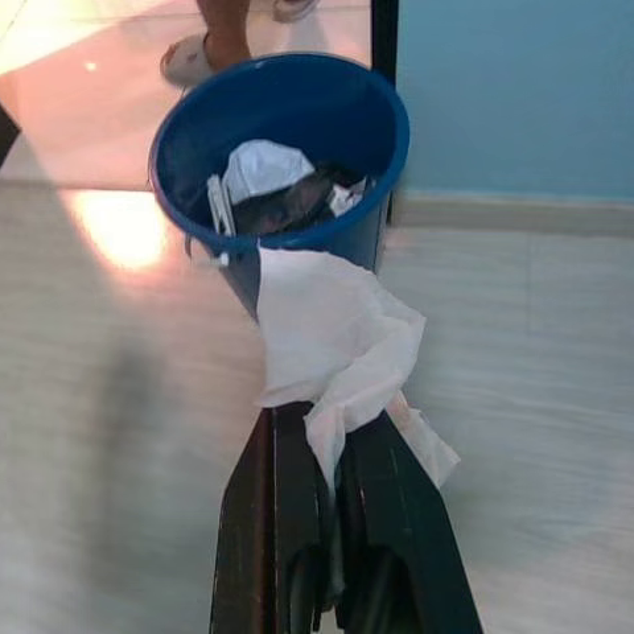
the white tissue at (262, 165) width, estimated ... 0.073 meters
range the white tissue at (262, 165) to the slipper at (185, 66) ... 0.452 meters
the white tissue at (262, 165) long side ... 0.110 meters
